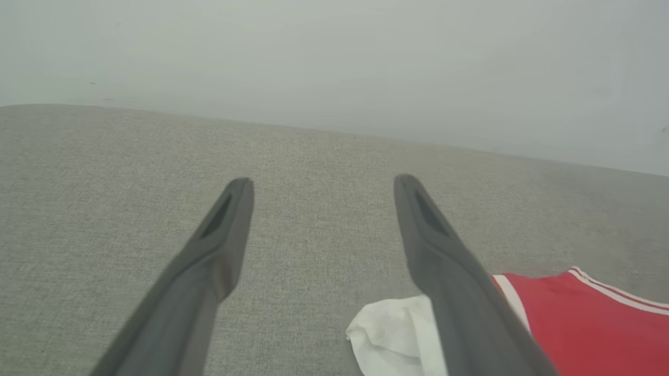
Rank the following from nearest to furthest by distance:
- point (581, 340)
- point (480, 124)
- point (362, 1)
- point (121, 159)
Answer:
point (581, 340), point (121, 159), point (362, 1), point (480, 124)

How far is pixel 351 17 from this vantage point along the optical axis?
548 mm

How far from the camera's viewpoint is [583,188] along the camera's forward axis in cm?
44.2

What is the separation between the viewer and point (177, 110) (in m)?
0.646

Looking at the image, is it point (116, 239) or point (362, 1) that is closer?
point (116, 239)

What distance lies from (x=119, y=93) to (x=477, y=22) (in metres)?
0.631

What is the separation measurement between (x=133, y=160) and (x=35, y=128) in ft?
0.439

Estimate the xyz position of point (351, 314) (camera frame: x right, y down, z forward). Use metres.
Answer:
(0.011, 0.085, 0.247)

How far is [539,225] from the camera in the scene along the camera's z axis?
1.167 feet

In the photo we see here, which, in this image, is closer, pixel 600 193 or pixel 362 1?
pixel 600 193

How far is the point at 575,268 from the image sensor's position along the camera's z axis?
0.311m

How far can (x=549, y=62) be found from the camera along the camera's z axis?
0.600m

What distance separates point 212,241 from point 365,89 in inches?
22.89

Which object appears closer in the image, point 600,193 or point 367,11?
point 600,193

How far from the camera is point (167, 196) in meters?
0.309

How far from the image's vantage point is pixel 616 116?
0.667m

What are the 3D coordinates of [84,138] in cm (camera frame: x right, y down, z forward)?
(-26.0, -5.2, 36.5)

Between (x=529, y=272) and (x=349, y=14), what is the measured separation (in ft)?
1.469

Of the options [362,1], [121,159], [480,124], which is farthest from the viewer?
[480,124]

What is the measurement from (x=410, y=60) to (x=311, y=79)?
17.5 cm

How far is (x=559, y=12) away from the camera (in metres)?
0.547

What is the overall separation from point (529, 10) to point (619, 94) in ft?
0.875

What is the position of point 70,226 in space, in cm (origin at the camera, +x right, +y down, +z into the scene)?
(-19.9, 2.9, 26.9)
